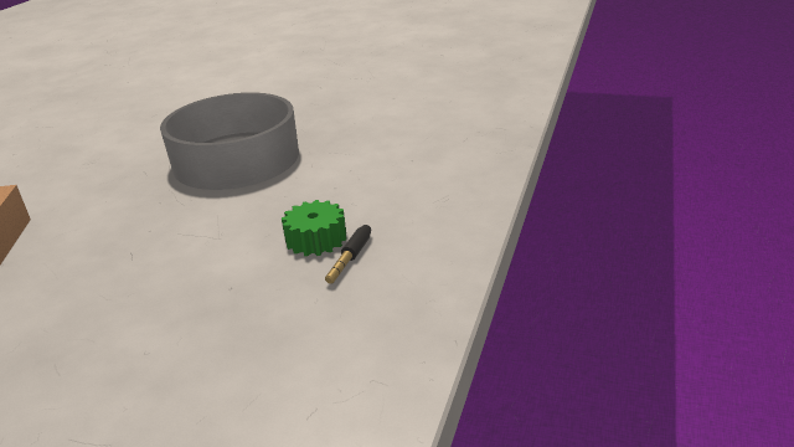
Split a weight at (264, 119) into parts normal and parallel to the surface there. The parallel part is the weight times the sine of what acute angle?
approx. 89°
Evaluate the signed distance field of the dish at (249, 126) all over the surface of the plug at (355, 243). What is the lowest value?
approx. 12 cm
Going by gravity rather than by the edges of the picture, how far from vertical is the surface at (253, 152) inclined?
approx. 1°
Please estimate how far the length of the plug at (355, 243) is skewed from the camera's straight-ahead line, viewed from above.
approx. 23°
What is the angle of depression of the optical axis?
approx. 32°
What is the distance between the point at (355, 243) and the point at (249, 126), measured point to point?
approx. 23 cm
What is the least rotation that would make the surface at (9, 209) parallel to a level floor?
approx. 90°
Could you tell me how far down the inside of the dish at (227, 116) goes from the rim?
approx. 4 cm
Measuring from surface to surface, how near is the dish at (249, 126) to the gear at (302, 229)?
approx. 8 cm
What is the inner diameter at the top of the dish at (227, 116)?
approx. 10 cm
